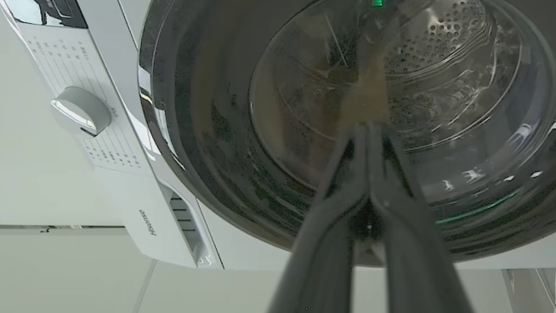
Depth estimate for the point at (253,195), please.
Approx. 48.8 cm

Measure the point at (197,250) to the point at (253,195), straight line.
Approx. 17.2 cm

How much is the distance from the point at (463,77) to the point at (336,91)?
Approx. 13.7 cm

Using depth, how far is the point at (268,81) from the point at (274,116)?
Approx. 4.7 cm

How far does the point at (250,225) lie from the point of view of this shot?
Approx. 52.0 cm

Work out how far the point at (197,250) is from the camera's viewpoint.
Approx. 61.6 cm

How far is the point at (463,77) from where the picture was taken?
Approx. 41.1 cm

